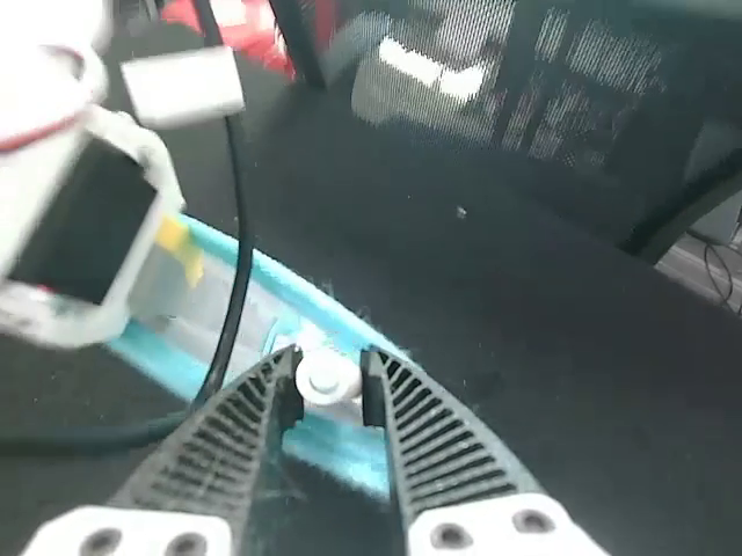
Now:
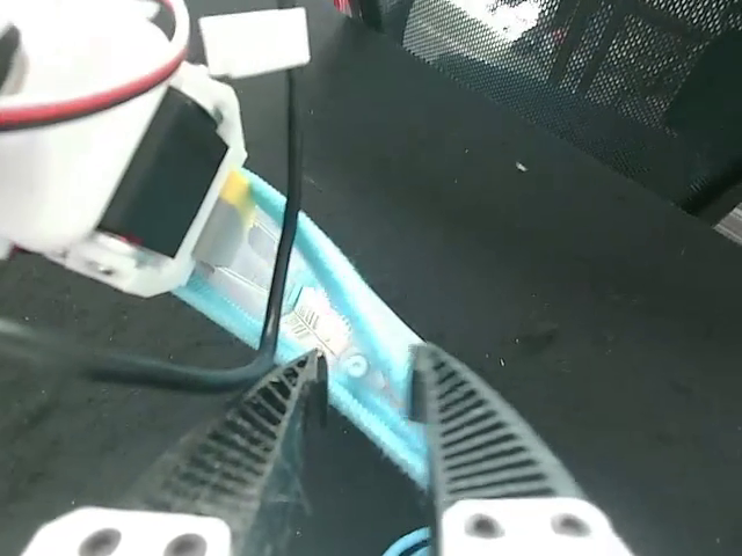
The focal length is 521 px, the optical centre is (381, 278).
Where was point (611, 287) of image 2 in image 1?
[561, 330]
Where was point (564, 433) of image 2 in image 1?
hidden
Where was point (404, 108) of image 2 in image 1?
[354, 166]
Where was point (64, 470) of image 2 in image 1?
out of view
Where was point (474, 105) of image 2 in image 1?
[421, 163]
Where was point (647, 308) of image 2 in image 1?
[597, 349]
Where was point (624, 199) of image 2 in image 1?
[568, 246]
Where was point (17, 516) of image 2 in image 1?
out of view
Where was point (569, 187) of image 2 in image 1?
[515, 235]
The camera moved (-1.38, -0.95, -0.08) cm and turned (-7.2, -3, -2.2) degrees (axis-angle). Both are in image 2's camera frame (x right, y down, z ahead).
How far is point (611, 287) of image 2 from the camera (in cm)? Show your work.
In image 1: (561, 330)
Lens distortion: small
With the camera's turn undone = (561, 330) rotated by (7.2, 3, 2.2) degrees = (590, 272)
Shift in x = 590 - 611 = -21 px
Pixels from centre = 590 - 381 = 209 px
Depth = (focal length * move right - pixels from centre * move ahead) / shift = (521 * (-1.38) - 209 * (-0.08)) / (-21) = (-718.98 - (-16.72)) / (-21) = -702.26 / (-21) = 33.4 cm
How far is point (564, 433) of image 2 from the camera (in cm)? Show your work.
In image 1: hidden, so can't triangulate
Depth ~ 29.2 cm
